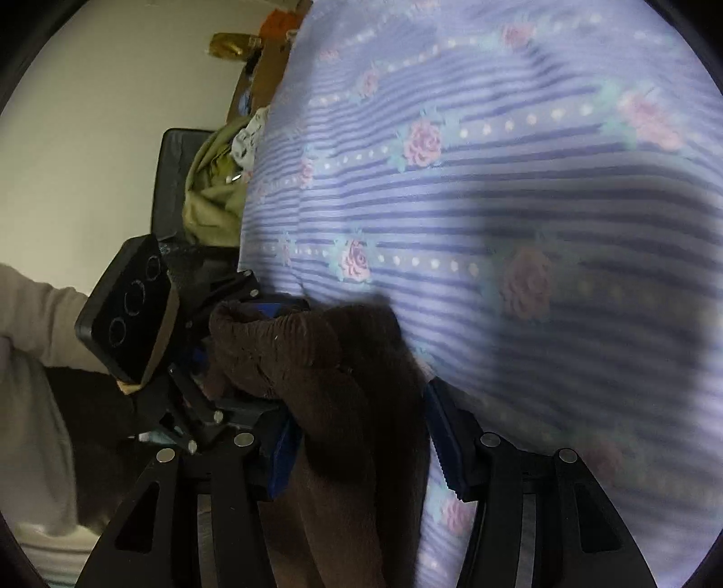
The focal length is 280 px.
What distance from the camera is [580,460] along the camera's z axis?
5.4 cm

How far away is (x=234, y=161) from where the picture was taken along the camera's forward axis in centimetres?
100.8

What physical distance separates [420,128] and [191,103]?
1729 mm

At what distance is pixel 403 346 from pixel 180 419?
12.8cm

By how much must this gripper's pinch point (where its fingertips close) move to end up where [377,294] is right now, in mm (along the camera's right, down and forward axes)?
(4, -43, 5)

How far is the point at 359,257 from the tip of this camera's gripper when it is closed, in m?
0.064

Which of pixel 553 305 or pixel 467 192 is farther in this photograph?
pixel 467 192

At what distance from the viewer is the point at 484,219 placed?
91 mm

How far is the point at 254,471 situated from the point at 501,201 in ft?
0.378

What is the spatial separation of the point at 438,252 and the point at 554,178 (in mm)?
54

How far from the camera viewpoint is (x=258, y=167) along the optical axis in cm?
23.7

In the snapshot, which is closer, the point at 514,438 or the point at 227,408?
the point at 514,438

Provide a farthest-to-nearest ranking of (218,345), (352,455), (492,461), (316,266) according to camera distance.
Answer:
(316,266)
(218,345)
(352,455)
(492,461)

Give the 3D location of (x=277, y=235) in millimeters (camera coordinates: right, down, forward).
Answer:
(-69, -57, 205)

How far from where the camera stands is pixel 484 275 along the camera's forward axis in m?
0.092

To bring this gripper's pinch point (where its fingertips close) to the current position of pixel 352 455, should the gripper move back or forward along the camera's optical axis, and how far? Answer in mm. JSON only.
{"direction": "back", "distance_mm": 37}

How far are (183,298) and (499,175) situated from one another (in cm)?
18.7

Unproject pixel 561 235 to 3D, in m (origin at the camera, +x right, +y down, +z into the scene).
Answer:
(0.062, -0.023, 0.070)

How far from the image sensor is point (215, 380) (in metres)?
0.139

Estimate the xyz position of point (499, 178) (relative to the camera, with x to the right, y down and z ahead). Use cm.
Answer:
(4.8, -4.7, 8.5)

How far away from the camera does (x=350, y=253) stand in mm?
147

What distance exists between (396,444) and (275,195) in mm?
201

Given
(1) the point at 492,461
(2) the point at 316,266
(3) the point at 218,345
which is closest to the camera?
(1) the point at 492,461

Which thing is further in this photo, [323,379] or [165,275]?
[165,275]

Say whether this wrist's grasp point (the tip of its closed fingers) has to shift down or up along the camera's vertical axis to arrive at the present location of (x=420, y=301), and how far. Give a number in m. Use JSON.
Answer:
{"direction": "up", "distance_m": 0.040}

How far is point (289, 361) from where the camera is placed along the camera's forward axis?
0.096 m

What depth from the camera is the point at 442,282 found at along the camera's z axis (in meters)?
0.106
